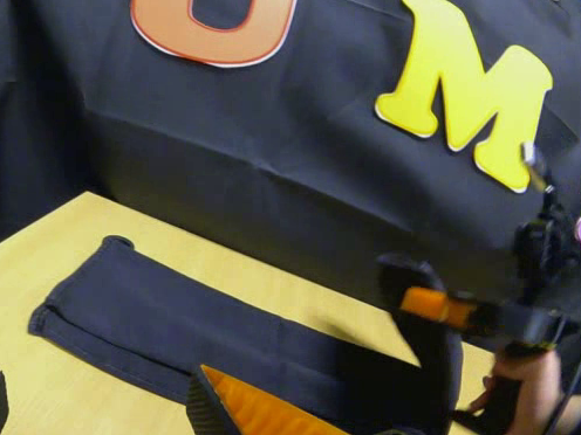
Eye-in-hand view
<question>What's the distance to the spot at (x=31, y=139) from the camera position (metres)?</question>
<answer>It's about 0.612 m away.</answer>
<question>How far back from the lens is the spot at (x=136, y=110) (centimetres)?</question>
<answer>Around 57.8 cm.</answer>
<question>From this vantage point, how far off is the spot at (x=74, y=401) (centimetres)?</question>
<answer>Around 26.4 cm.</answer>
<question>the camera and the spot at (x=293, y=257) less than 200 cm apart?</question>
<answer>yes</answer>
